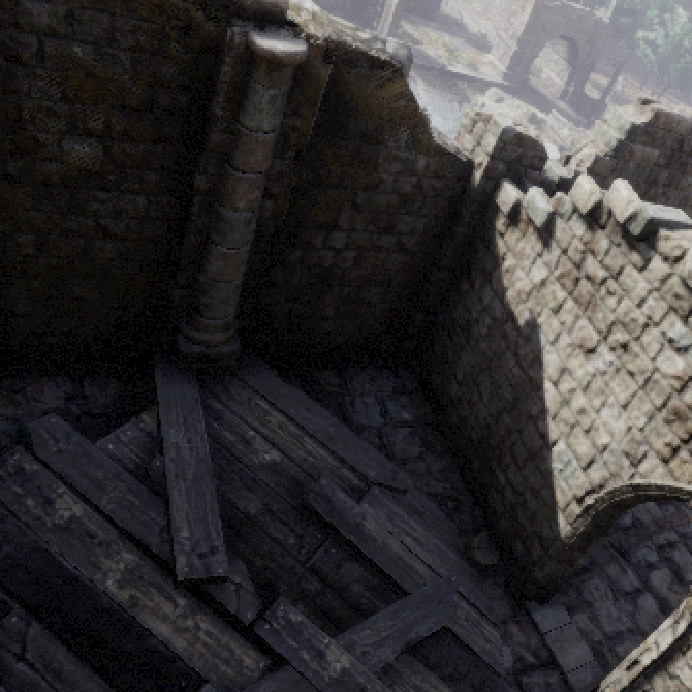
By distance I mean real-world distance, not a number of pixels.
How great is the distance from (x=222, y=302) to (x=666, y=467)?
7.33 meters

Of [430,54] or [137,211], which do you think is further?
[430,54]

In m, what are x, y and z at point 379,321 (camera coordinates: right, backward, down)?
(0.77, -13.78, -0.54)

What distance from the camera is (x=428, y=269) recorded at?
43.3 ft

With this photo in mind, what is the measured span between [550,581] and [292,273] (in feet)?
22.7

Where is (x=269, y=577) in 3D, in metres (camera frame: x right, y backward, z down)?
(-0.99, -9.95, 3.27)

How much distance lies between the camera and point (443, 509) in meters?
12.1

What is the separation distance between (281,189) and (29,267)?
381cm

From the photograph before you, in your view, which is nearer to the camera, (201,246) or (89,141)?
(89,141)

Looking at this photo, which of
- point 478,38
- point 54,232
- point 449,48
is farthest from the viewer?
point 478,38

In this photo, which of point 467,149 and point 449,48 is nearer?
point 467,149

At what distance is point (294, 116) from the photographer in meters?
9.69

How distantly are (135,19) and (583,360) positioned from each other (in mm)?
7642

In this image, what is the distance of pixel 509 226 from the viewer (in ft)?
37.5

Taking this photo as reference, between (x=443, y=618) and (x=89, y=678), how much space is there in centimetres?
481

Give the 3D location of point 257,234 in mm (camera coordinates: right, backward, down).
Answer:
(-1337, -10994, -1828)

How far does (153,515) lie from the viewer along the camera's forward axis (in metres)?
9.86

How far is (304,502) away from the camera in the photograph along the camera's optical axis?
10.9m

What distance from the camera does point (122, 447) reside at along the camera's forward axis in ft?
34.7

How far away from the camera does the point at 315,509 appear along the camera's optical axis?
1080 cm

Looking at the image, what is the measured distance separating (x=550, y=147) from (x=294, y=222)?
113 ft

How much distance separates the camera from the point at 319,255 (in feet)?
39.7

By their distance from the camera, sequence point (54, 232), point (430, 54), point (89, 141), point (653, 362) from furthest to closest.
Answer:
point (430, 54) > point (54, 232) > point (89, 141) > point (653, 362)
